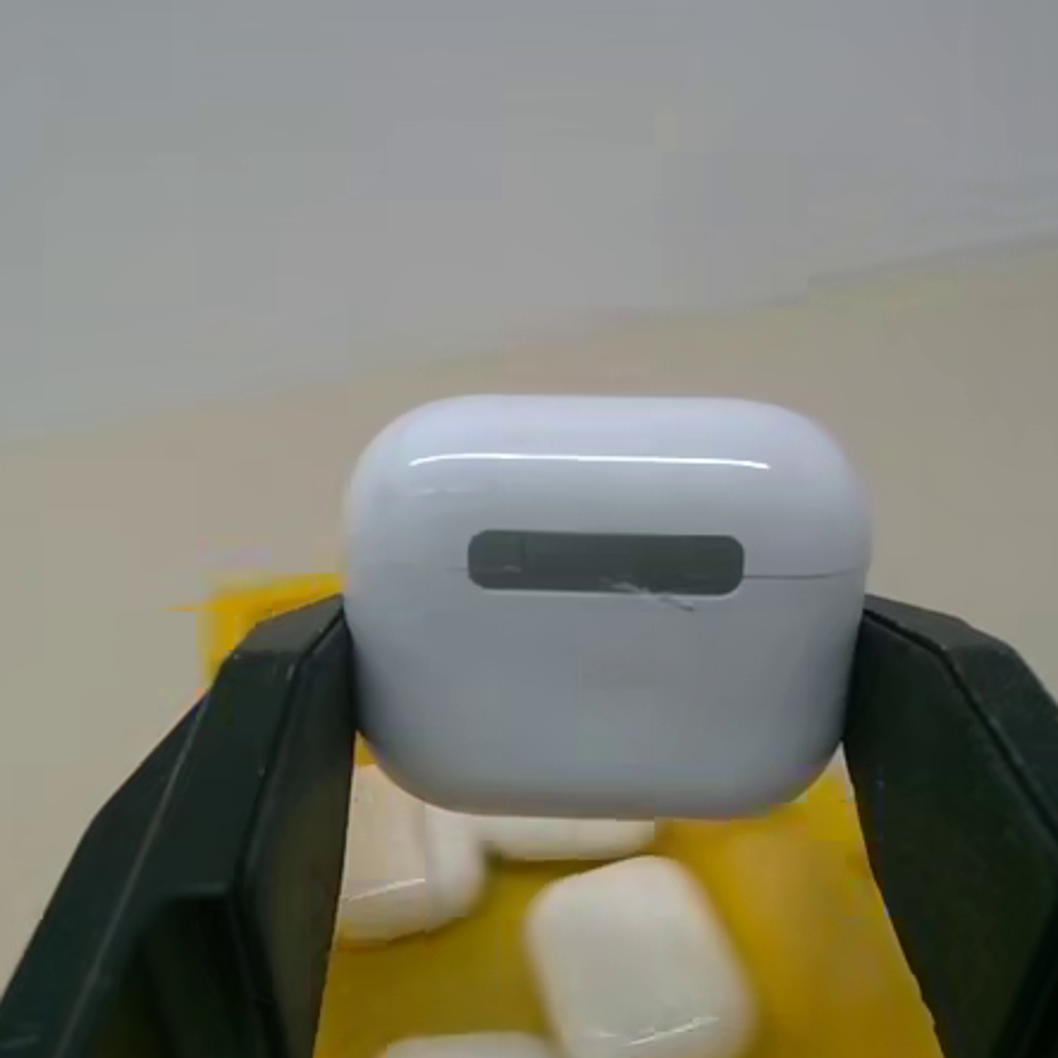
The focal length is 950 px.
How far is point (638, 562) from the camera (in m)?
0.082
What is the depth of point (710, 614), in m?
0.083
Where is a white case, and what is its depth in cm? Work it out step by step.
Pixel: (605, 591)
Opposite edges: (347, 607), (860, 607)
Span in pixels = 860 - 347 = 513 px
Physical span: about 4.6 cm
Distance = focal length * physical span / span in pixels = 950 * 4.6 / 513 = 8.5 cm
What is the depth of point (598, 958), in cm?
19.5
